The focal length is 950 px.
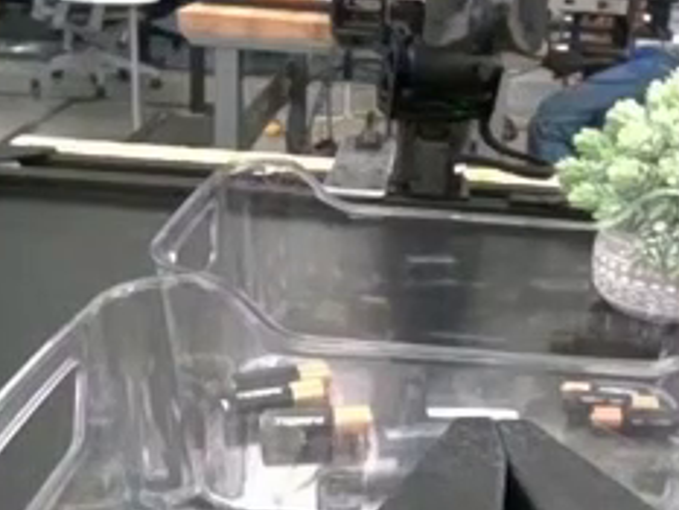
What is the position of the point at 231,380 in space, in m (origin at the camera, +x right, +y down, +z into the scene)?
(-0.042, 0.050, 0.375)

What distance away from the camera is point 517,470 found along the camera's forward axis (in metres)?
0.087

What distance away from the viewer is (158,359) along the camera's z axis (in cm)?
38.3

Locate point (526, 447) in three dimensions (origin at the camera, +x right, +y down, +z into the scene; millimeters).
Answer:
(19, 19, 93)

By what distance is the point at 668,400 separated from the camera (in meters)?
0.364

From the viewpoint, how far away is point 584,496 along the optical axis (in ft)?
0.262

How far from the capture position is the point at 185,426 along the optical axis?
0.348 meters

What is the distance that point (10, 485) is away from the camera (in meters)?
0.314

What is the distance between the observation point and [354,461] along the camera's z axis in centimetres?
33.8

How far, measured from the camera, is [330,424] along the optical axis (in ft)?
1.156

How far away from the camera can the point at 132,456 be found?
330 millimetres
